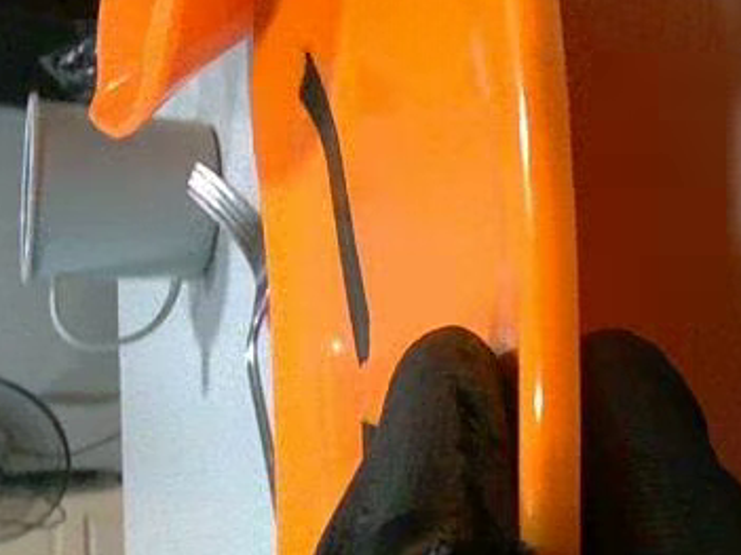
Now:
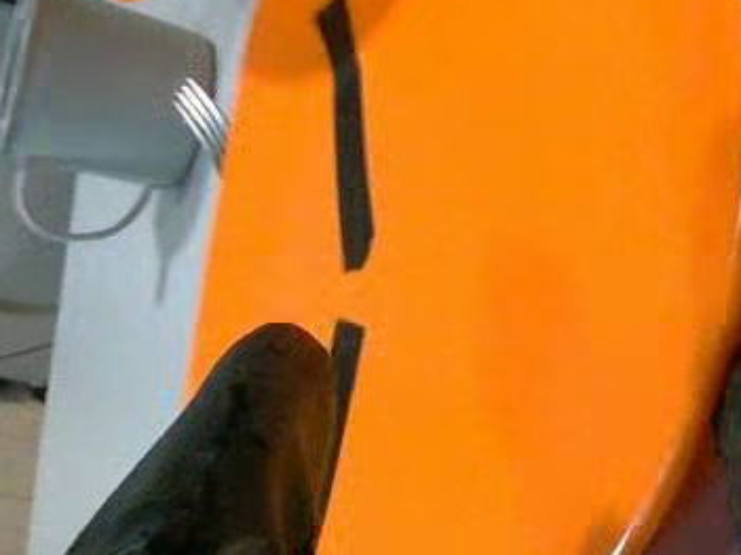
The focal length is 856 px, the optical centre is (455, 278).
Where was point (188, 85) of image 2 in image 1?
[197, 170]
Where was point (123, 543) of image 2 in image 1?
on the gripper
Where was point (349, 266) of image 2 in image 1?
[362, 346]
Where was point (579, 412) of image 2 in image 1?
hidden
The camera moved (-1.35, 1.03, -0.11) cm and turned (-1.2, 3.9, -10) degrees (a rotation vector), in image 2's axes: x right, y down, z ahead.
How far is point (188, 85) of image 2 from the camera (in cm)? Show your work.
Match in image 1: (197, 170)
Lens distortion: small
Without the rotation = (197, 170) rotated by (1.2, -3.9, 10) degrees = (156, 100)
Parallax in x = 156 - 188 = -32 px
Pixels from centre = 156 - 455 = -299 px
Depth = (focal length * move right - pixels from centre * move ahead) / parallax = (856 * (-1.35) - (-299) * (-0.11)) / (-32) = (-1155.6 - 32.89) / (-32) = -1188.49 / (-32) = 37.1 cm
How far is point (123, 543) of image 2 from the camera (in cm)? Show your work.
Match in image 1: it moves with the camera, so can't triangulate
Depth: about 6.3 cm
